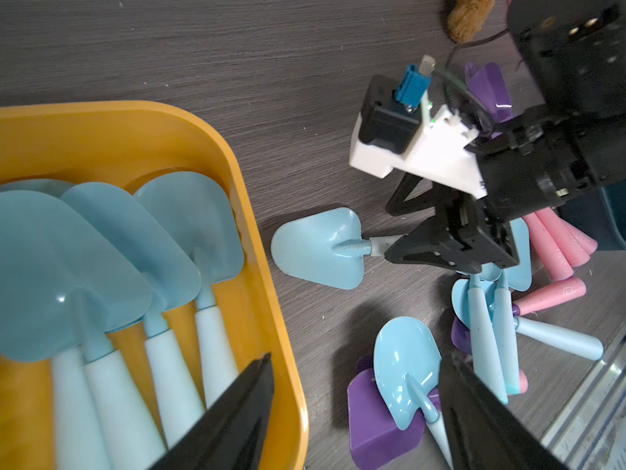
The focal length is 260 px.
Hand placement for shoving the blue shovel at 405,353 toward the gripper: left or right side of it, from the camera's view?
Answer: Right.
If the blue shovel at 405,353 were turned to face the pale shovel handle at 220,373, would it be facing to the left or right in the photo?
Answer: Left.
